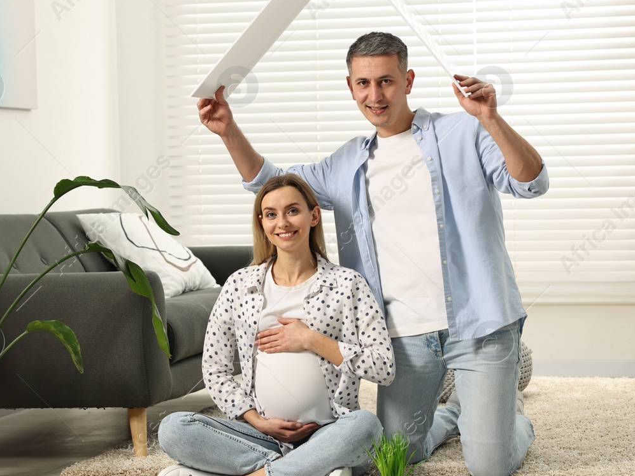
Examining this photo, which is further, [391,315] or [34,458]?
[34,458]

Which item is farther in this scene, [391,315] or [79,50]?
[79,50]

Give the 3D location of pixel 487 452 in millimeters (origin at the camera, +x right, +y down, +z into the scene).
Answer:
(437, 552, 2339)

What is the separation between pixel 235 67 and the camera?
2273 millimetres

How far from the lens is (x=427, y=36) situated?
2.04 m

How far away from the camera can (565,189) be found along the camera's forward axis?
4.16 m

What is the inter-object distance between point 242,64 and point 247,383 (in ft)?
2.69

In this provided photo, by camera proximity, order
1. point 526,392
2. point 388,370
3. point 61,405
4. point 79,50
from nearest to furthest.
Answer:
point 388,370 < point 61,405 < point 526,392 < point 79,50

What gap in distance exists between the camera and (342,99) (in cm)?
442

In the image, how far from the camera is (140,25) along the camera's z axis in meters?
4.65

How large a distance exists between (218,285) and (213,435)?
1.57 m

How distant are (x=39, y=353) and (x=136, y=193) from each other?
0.60 meters

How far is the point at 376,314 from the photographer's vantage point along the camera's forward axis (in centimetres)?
234

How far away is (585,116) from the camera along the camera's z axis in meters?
4.12

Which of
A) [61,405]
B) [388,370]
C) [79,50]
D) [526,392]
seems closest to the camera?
[388,370]

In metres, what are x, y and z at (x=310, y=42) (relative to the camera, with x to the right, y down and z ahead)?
(-0.03, -0.95, 4.43)

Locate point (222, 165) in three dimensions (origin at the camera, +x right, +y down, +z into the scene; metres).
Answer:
(-0.47, -0.36, 4.59)

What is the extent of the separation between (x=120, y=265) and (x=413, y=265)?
81 centimetres

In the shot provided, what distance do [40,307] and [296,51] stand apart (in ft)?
7.17

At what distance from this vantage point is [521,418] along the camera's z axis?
8.49 feet

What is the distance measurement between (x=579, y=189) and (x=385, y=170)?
1967mm

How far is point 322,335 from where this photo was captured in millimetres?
2308

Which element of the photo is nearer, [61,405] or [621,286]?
[61,405]
